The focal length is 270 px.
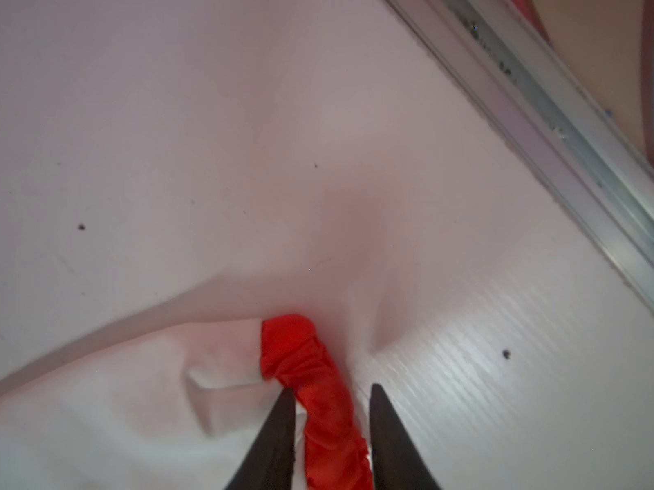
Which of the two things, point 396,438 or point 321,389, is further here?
point 321,389

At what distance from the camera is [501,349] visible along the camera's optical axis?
0.102 m

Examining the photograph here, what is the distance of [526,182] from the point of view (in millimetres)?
96

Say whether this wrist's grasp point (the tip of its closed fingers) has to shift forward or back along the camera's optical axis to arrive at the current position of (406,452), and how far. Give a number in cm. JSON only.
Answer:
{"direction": "back", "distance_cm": 3.0}

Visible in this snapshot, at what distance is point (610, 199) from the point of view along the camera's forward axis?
0.096 meters

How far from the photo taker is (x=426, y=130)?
98mm

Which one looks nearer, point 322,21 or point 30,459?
point 322,21

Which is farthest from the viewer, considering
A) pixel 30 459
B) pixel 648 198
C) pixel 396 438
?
pixel 30 459

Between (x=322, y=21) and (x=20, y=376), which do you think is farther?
(x=20, y=376)

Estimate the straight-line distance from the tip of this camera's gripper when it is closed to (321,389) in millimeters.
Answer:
8

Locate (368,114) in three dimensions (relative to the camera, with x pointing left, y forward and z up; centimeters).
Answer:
(-1.5, 10.0, 4.4)

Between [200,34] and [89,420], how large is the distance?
14.5 cm

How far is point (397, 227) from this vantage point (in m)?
0.103

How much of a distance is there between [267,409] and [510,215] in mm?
112

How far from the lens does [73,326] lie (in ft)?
0.411

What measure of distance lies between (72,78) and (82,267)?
7.1cm

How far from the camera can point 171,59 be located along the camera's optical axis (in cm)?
10.7

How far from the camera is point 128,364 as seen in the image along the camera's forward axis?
0.108 m

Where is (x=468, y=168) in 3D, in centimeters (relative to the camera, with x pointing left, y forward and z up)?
(-5.1, 9.8, 2.6)

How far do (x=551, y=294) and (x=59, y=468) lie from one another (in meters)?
0.206

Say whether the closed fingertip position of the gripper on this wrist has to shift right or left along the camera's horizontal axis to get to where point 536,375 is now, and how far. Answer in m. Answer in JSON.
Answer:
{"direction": "right", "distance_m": 0.076}

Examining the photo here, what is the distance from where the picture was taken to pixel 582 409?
0.331ft

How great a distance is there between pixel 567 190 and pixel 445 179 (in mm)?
45

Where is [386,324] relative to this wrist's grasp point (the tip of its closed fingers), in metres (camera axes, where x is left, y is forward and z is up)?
(-0.019, 0.013, 0.021)

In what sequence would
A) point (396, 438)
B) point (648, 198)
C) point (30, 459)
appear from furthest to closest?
point (30, 459)
point (648, 198)
point (396, 438)

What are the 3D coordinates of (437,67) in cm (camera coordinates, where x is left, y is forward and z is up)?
(-3.9, 9.6, 5.9)

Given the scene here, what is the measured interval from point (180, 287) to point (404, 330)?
0.305 ft
